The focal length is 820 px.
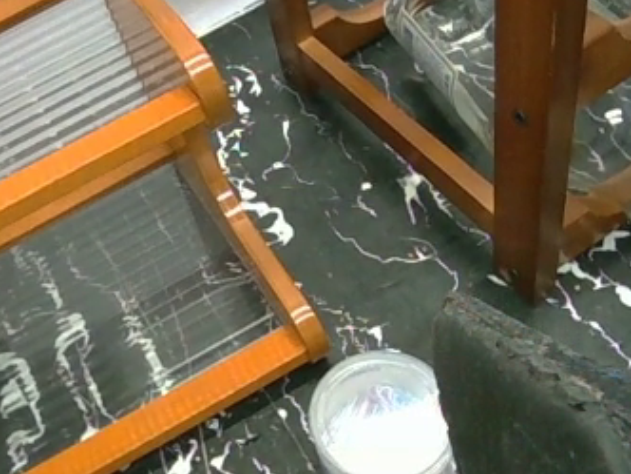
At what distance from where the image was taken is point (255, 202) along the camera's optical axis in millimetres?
493

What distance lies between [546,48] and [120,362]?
269 millimetres

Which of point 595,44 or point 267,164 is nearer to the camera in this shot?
point 595,44

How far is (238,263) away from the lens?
0.47 meters

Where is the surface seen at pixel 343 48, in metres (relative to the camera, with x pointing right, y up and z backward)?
(0.017, 0.123, -0.541)

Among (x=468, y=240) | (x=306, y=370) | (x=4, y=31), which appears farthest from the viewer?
(x=468, y=240)

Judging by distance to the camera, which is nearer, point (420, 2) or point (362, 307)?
point (362, 307)

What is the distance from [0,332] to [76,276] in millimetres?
54

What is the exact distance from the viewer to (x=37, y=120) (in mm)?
337

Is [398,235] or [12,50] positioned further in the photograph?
[398,235]

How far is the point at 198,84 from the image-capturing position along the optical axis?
314 millimetres

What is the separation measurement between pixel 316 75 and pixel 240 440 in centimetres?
22.9

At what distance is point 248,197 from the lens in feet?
1.63

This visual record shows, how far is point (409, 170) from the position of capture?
49.0 centimetres

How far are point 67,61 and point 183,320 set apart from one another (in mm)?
159

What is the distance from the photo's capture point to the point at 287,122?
529 millimetres

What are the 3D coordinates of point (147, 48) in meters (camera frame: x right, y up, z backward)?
(-0.071, 0.079, -0.337)

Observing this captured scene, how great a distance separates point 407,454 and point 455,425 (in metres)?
0.20

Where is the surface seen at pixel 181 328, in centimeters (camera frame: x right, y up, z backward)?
(-7.4, -5.0, -44.6)

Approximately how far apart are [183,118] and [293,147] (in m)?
0.20

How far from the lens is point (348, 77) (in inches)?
19.03

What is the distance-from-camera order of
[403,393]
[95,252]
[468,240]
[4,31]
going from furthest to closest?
1. [95,252]
2. [468,240]
3. [4,31]
4. [403,393]

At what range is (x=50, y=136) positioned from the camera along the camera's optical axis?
0.33 m
